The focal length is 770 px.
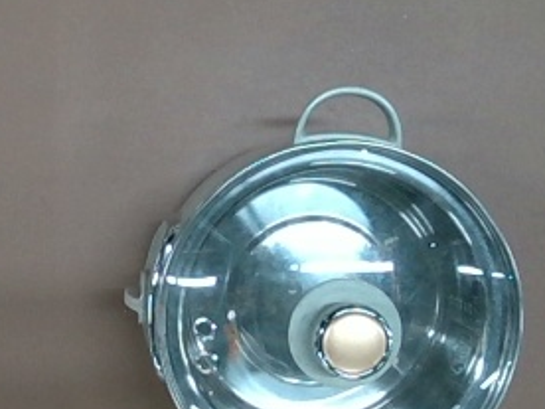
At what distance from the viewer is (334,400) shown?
0.584 metres

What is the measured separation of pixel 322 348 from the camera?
45.7 cm

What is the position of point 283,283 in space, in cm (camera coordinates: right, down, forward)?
(0.7, 6.2, 59.7)

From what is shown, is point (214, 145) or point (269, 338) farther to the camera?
point (214, 145)

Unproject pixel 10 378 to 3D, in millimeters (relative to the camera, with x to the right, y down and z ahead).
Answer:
(-219, 146, 612)

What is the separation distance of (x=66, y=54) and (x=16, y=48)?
0.040m

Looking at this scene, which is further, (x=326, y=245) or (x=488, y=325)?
(x=326, y=245)

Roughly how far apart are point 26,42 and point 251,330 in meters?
0.293

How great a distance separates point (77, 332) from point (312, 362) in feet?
0.786

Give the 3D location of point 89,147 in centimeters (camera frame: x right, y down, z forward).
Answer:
(-14.9, -4.7, 61.5)

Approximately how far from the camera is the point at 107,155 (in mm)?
617

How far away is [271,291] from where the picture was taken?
23.39 inches

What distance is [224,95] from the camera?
2.055ft

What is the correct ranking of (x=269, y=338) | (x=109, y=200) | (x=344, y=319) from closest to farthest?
(x=344, y=319)
(x=269, y=338)
(x=109, y=200)

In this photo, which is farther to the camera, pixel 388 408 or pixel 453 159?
pixel 453 159

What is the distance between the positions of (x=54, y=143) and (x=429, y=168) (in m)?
0.296

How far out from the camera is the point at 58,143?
2.007 ft

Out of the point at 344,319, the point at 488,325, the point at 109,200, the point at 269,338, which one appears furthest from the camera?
the point at 109,200

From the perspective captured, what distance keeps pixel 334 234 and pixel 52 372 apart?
259 mm

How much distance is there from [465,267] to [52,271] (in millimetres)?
320

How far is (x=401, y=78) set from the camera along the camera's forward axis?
642mm

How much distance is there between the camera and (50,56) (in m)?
0.609

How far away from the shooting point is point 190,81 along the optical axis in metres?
0.623
